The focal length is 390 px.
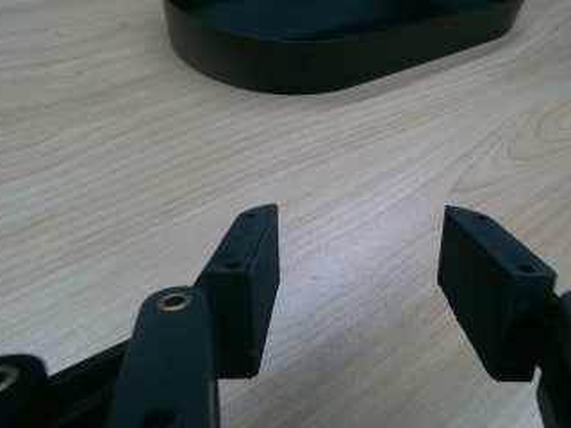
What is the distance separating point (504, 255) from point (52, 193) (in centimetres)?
17.0

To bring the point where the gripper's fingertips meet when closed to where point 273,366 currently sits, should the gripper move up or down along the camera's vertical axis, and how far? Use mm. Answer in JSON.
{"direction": "down", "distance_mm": 42}

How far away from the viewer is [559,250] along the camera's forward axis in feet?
0.515

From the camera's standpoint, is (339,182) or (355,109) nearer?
(339,182)

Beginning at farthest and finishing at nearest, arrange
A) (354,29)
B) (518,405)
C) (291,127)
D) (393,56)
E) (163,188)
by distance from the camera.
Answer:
(354,29), (393,56), (291,127), (163,188), (518,405)

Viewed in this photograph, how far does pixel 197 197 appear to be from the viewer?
170mm

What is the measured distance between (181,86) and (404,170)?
132mm

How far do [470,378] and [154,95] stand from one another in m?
0.201

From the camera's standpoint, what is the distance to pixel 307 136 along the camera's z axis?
199 millimetres

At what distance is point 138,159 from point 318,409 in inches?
5.21

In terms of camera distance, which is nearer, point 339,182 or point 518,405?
point 518,405

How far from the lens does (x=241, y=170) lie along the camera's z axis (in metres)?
0.182

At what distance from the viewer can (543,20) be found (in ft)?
1.031

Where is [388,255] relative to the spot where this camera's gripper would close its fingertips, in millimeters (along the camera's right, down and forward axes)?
(21, 9, 41)

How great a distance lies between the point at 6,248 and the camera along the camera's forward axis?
0.497 ft

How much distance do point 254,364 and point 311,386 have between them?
0.167 ft

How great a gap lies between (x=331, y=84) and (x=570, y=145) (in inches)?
5.54

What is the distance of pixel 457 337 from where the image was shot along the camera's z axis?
0.432ft

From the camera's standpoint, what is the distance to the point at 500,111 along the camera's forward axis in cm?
22.2

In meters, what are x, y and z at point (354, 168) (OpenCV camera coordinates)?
(0.033, -0.022, 0.185)

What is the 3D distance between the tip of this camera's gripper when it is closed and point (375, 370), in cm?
4.6

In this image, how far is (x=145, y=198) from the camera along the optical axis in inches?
6.66

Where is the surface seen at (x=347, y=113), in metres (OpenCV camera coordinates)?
(0.035, -0.056, 0.214)

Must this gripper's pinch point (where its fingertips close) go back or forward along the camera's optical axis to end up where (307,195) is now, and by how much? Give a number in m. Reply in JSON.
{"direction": "forward", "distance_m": 0.061}

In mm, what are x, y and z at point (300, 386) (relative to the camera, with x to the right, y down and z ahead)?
(5, 54, 122)

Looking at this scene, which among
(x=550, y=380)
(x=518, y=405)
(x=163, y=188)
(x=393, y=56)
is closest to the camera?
(x=550, y=380)
